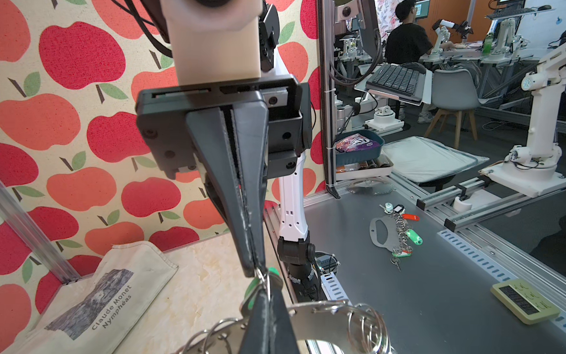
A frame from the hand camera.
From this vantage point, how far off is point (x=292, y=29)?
About 0.644 m.
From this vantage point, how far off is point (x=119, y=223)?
About 0.722 m.
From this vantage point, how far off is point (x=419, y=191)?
About 0.850 m.
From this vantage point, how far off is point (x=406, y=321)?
About 0.492 m.
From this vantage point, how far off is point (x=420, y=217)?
About 0.736 m.
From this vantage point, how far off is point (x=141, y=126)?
About 0.114 m.
